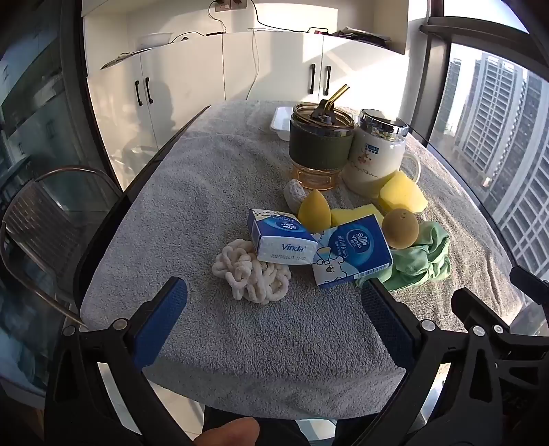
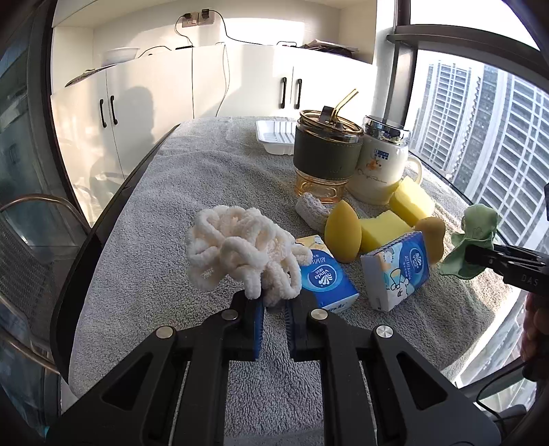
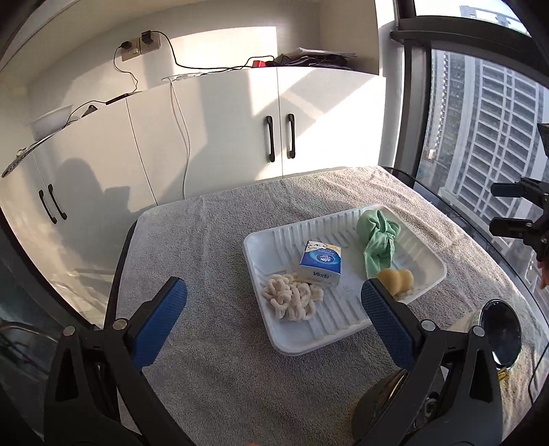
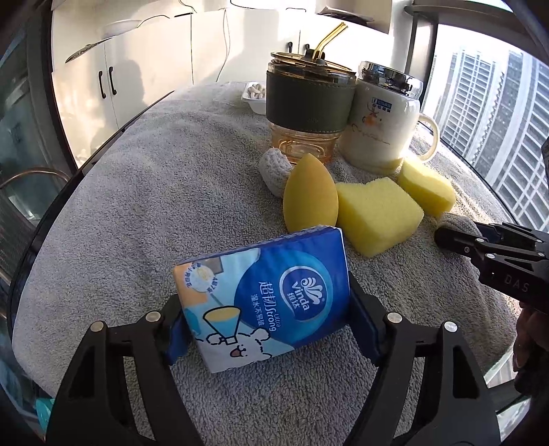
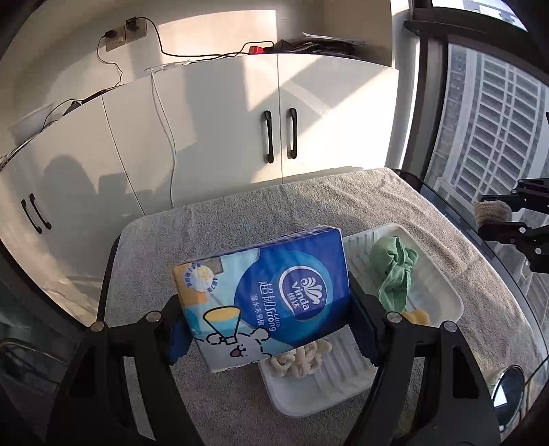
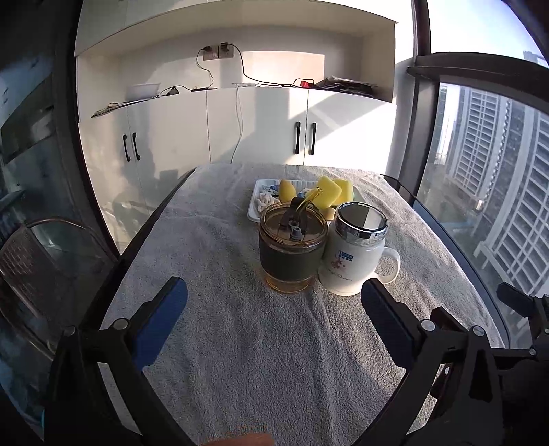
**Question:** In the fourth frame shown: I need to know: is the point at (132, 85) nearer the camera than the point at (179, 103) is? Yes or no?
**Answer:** No.

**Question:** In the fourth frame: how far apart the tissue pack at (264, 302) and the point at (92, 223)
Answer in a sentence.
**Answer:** The Euclidean distance from the tissue pack at (264, 302) to the point at (92, 223) measures 179 mm.

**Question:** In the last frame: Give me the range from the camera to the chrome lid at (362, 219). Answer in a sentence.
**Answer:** The chrome lid at (362, 219) appears at a camera distance of 254 mm.

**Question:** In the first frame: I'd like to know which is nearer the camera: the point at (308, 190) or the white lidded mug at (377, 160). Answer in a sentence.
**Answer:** Of the two, the point at (308, 190) and the white lidded mug at (377, 160), the one nearest the camera is the white lidded mug at (377, 160).

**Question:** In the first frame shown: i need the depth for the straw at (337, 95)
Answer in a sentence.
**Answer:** The straw at (337, 95) lies at roughly 232 mm from the camera.

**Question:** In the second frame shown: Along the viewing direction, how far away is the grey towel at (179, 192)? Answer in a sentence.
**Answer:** The z-distance from the camera to the grey towel at (179, 192) is 286 mm.

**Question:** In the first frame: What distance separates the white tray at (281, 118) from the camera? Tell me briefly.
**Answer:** The white tray at (281, 118) sits 485 mm from the camera.

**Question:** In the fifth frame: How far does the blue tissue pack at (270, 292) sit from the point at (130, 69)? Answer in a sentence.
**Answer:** The segment joining the point at (130, 69) and the blue tissue pack at (270, 292) has a length of 897 mm.

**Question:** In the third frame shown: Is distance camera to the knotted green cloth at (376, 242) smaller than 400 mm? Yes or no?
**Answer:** Yes.

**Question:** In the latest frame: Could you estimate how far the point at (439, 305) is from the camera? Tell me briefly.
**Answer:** The point at (439, 305) is at a depth of 254 mm.

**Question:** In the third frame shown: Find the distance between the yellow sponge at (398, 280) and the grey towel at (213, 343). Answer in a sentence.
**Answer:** From the yellow sponge at (398, 280) to the grey towel at (213, 343) it is 243 mm.

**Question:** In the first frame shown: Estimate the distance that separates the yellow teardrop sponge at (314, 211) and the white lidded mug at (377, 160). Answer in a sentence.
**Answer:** The vector from the yellow teardrop sponge at (314, 211) to the white lidded mug at (377, 160) has a length of 125 mm.

